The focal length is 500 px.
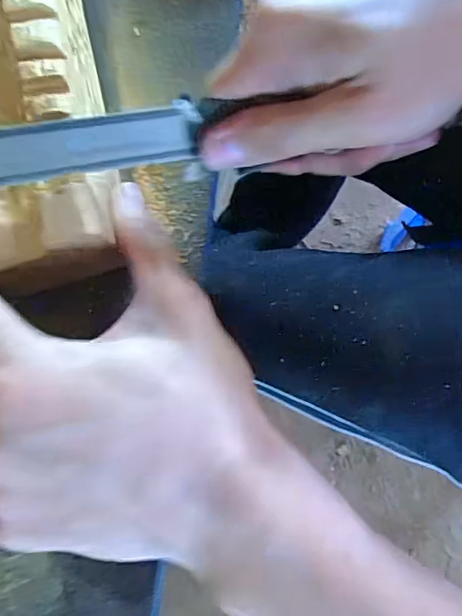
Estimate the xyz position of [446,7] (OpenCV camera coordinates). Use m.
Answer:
(0.075, -0.105, 0.160)

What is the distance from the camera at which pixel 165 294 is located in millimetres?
188

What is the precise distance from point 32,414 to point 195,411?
0.05 metres

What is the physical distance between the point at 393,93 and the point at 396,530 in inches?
34.62

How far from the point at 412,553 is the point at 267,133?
90.1 centimetres

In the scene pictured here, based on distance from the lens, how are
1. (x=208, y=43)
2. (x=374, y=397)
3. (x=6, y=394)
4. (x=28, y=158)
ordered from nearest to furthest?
(x=6, y=394)
(x=28, y=158)
(x=208, y=43)
(x=374, y=397)

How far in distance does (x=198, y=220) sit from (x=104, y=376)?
0.293 ft

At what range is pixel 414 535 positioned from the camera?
0.87 metres

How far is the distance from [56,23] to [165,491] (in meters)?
0.18

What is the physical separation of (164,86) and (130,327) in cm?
12.5

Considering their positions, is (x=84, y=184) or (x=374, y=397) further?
(x=374, y=397)

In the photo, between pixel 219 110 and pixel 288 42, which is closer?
pixel 288 42

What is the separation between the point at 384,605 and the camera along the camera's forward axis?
0.517 ft

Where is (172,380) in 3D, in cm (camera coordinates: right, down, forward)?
(-1.8, 2.3, 17.2)

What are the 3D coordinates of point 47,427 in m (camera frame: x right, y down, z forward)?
(-0.052, 0.035, 0.163)

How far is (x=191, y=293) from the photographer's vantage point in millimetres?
191

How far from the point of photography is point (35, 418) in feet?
0.53

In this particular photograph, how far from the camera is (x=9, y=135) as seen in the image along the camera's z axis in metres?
0.18

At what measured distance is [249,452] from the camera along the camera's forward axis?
0.17 metres

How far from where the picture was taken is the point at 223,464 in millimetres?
169

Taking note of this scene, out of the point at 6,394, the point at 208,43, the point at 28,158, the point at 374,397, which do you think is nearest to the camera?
the point at 6,394

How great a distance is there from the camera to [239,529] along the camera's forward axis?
6.67 inches

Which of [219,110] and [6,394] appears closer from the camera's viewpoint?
[6,394]
